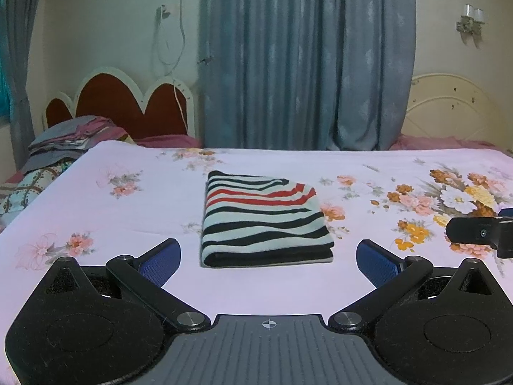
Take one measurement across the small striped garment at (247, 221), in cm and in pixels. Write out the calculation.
Actual size ≈ 20.0 cm
Edge pixels: (203, 218), (326, 227)
Apparent size = sqrt((326 - 203)^2 + (227 - 218)^2) = 123 px
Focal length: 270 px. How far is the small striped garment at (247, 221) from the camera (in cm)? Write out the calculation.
Depth = focal length * actual size / apparent size = 270 * 20.0 / 123 = 43.9 cm
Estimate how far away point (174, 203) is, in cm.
54.3
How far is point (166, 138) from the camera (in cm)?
184.1
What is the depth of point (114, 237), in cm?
41.8
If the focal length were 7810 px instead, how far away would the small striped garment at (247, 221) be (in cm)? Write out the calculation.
Depth = focal length * actual size / apparent size = 7810 * 20.0 / 123 = 1269.9 cm
